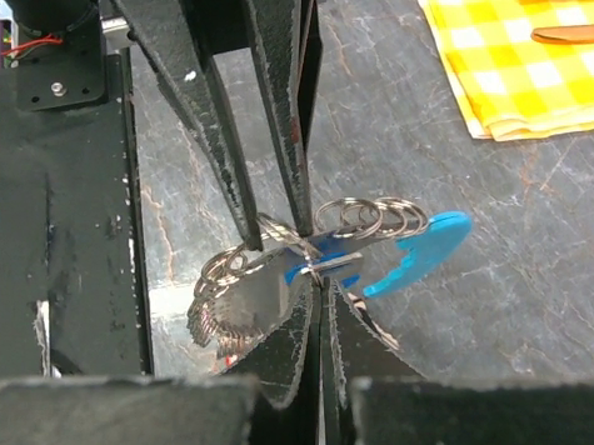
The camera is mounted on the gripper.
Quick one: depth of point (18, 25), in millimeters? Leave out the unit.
427
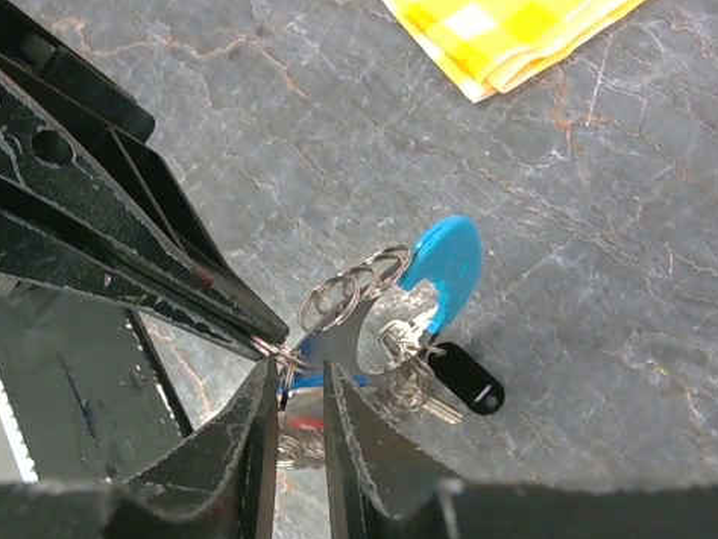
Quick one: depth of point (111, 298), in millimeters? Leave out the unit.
145
